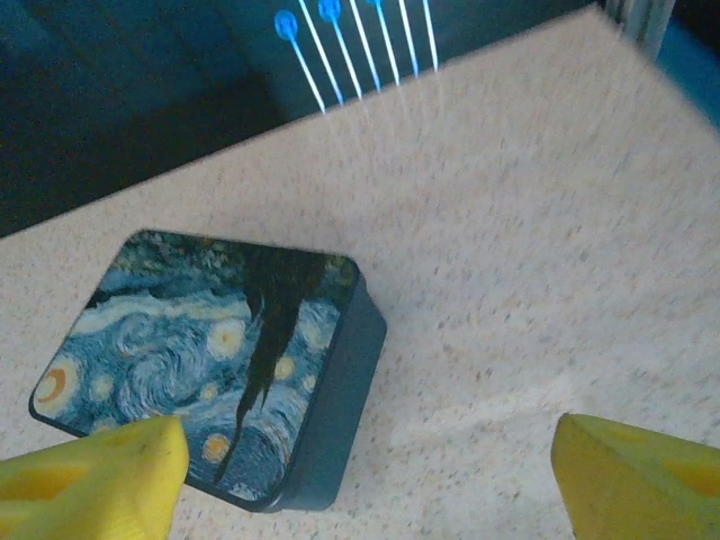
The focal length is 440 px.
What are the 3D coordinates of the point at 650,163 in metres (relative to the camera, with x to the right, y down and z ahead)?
(0.194, -0.074, 0.293)

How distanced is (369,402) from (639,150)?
25.0 cm

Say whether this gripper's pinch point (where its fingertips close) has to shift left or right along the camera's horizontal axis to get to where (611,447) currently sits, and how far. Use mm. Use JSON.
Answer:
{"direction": "right", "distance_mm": 40}

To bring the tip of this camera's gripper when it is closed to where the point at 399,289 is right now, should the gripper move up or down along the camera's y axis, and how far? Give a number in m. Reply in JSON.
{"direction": "up", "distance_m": 0.024}

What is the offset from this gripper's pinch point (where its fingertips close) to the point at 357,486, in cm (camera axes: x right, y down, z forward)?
(-0.4, 8.6, 15.5)

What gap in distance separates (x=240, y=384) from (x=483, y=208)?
0.203m

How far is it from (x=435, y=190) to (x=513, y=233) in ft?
0.226

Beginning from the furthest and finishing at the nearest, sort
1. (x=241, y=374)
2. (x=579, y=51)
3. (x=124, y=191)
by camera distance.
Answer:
(x=124, y=191)
(x=579, y=51)
(x=241, y=374)

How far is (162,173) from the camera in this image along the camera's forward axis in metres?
0.439

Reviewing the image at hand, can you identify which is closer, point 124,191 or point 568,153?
point 568,153

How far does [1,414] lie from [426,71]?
1.513ft

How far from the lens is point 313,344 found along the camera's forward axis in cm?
21.4

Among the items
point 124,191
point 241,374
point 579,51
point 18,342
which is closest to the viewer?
point 241,374

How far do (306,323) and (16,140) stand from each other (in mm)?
347

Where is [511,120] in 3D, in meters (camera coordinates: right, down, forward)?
(0.118, -0.121, 0.345)

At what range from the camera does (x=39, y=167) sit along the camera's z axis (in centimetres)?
40.6

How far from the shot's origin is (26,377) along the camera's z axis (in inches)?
14.23

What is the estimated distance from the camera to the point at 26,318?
0.396 m

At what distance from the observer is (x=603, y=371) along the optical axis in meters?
0.241

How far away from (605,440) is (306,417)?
0.144 meters

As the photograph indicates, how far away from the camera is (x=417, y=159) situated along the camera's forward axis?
353 millimetres

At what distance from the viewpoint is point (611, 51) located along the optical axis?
1.151 feet

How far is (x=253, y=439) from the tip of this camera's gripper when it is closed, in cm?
12.5

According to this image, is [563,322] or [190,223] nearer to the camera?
[563,322]

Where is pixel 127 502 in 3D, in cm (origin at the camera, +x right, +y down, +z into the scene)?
(-3.9, 3.8, 7.2)

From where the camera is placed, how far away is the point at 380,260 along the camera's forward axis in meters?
0.317

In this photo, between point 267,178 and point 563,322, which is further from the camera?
point 267,178
